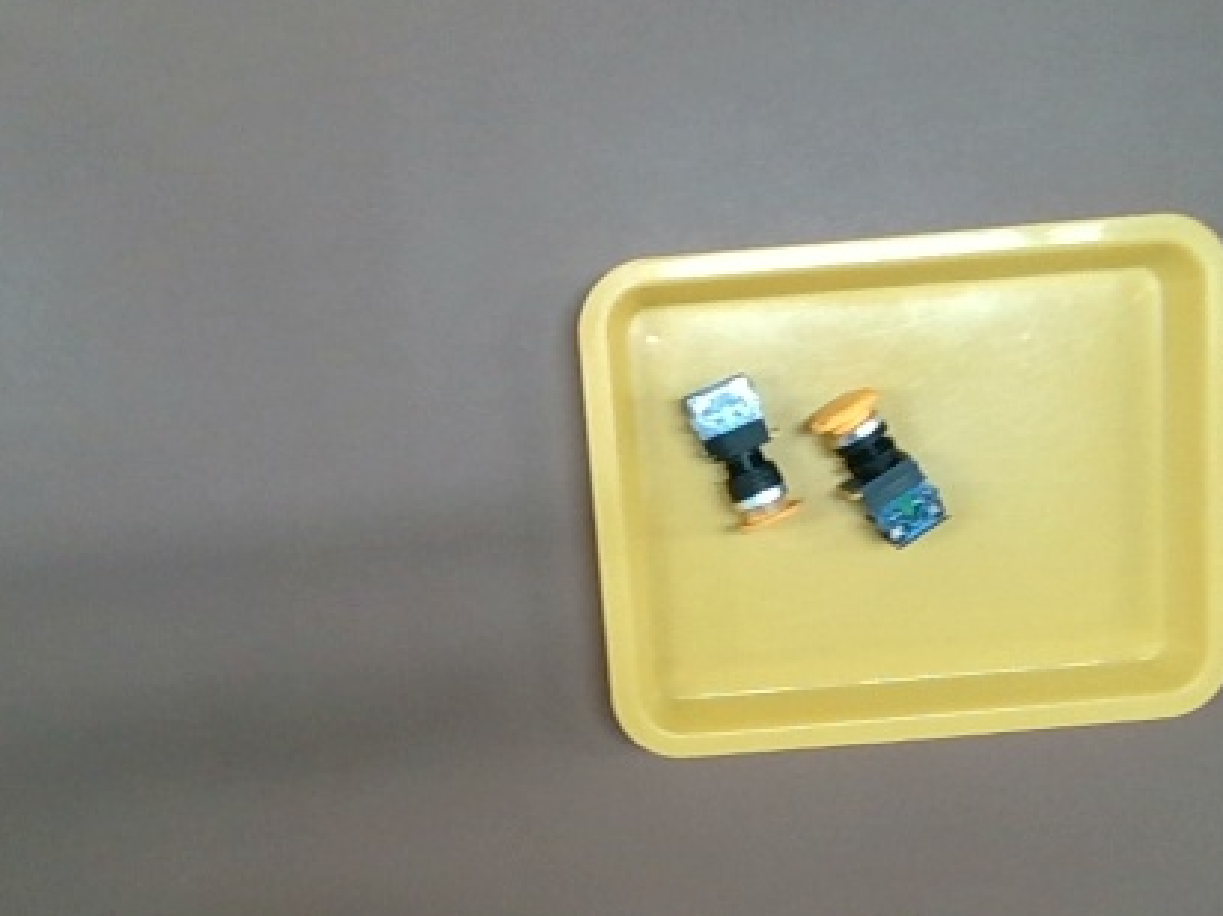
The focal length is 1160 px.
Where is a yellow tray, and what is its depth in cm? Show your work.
Position in the image: (1051, 364)
Endpoints: (900, 240), (943, 731)
Size in the image = √((943 − 900)² + (731 − 240)²) = 493 px
Actual size ≈ 26.1 cm
Depth = focal length × actual size ÷ size in the image = 1160 × 26.1 ÷ 493 = 61.4 cm
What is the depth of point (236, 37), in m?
0.590
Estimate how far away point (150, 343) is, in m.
0.615
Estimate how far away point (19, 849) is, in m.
0.661
